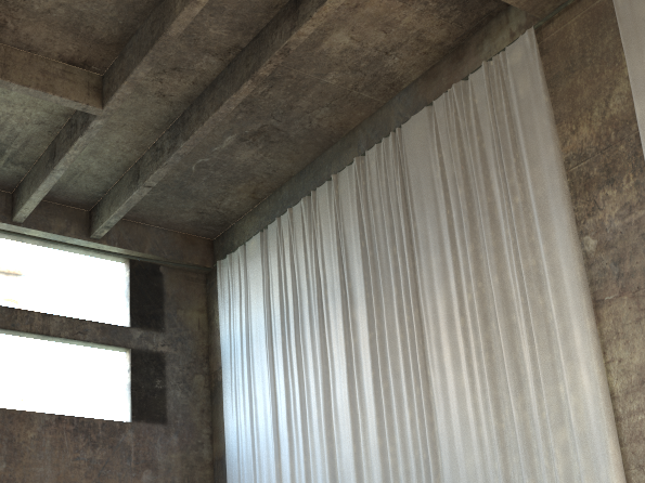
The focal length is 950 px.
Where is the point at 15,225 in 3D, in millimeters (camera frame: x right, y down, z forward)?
(-5205, -283, 16033)

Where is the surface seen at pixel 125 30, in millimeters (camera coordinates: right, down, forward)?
(-2593, -2736, 12816)

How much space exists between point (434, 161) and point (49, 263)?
33206 millimetres

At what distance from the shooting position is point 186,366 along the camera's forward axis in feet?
56.9

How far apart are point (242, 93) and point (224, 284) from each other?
501 centimetres

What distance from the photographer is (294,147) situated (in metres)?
15.8

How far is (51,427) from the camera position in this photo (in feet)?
50.0

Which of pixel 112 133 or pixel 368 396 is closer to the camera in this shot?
pixel 368 396

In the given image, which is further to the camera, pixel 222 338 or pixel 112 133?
pixel 222 338

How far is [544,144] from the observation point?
38.9ft

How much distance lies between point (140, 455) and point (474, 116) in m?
7.95

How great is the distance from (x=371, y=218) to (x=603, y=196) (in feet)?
13.0

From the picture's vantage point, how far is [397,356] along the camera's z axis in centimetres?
1318

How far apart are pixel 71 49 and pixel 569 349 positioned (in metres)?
7.54

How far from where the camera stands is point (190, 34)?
13.0 metres

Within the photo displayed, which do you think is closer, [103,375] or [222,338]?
[222,338]

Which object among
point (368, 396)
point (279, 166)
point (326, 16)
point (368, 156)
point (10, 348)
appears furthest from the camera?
point (10, 348)

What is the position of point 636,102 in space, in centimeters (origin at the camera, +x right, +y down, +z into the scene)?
(338, -147, 1093)

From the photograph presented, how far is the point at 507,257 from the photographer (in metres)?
11.9

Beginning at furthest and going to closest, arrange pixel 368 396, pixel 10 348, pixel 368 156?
1. pixel 10 348
2. pixel 368 156
3. pixel 368 396

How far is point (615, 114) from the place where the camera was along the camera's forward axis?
11.3 metres

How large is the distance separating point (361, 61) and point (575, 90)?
3236 millimetres

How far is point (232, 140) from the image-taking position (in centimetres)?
1541
